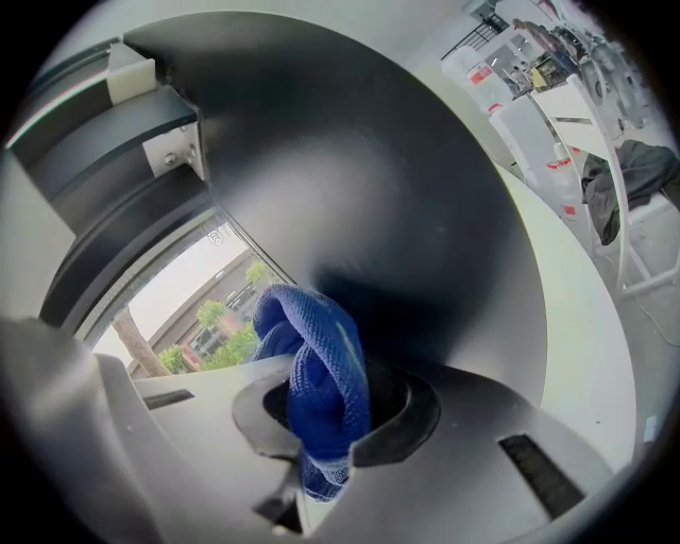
### Estimate the distance between the camera and the surface at <442, 304>.
[1] 3.5 centimeters
[2] 12.2 centimeters
[3] 1.9 centimeters
[4] 6.6 centimeters
4

### Estimate the distance between the camera and the surface at <287, 227>.
[1] 16.2 centimeters
[2] 5.0 centimeters
[3] 11.0 centimeters
[4] 7.4 centimeters
4

### Estimate the distance between the camera and the surface at <215, 166>.
[1] 5.0 centimeters
[2] 10.0 centimeters
[3] 7.1 centimeters
3

### Estimate the distance between the camera and the surface at <272, 295>.
[1] 18.6 centimeters
[2] 9.5 centimeters
[3] 13.3 centimeters
[4] 26.1 centimeters
2

### Estimate the distance between the camera and the surface at <300, 311>.
[1] 22.0 centimeters
[2] 12.7 centimeters
[3] 7.3 centimeters
[4] 38.1 centimeters
3

### Estimate the distance between the camera and the surface at <456, 202>.
[1] 1.8 centimeters
[2] 0.6 centimeters
[3] 3.0 centimeters
[4] 1.1 centimeters
3

### Depth reading at the surface at <283, 339>?
[1] 1.5 centimeters
[2] 9.7 centimeters
[3] 5.2 centimeters
[4] 2.8 centimeters
2

